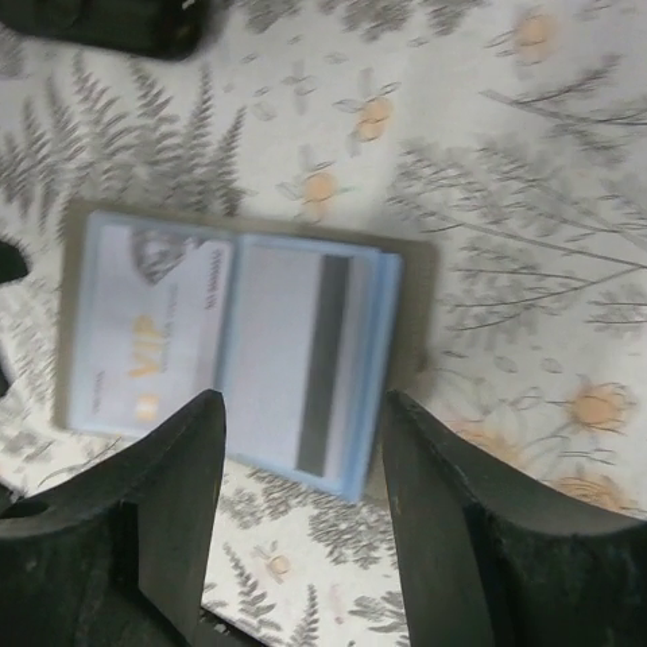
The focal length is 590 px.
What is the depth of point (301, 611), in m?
0.252
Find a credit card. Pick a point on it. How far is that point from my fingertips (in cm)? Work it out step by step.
Where the fingertips would meet: pixel (301, 402), depth ≈ 14.9 cm
Credit card: pixel (158, 295), depth ≈ 24.3 cm
Ahead = object depth − fingertip depth = 24.3 − 14.9 = 9.4 cm
Right of the fingertips ≈ -6.0 cm
Down from the fingertips ≈ -3.3 cm
Straight-line distance = √(ahead² + right² + down²) = √(9.4² + (-6.0)² + (-3.3)²) = 11.6 cm
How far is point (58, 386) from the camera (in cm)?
25.3
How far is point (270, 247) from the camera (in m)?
0.234
